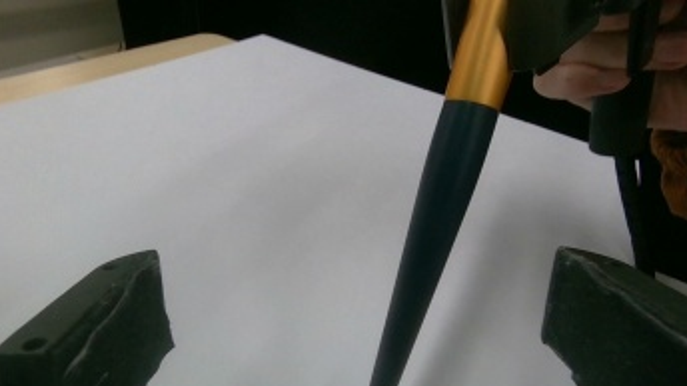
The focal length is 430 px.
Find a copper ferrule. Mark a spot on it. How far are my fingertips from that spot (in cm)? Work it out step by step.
Where the fingertips would meet: at (349, 268), depth ≈ 11.4 cm
Copper ferrule: at (480, 77), depth ≈ 12.3 cm
Forward = object depth - fingertip depth = 12.3 - 11.4 = 0.9 cm
Right of the fingertips ≈ 3.8 cm
Down from the fingertips ≈ -5.4 cm
Distance = sqrt(forward^2 + right^2 + down^2) = sqrt(0.9^2 + 3.8^2 + (-5.4)^2) = 6.7 cm
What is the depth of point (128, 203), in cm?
29.1
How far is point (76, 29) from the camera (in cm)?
154.9
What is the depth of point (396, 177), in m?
0.37
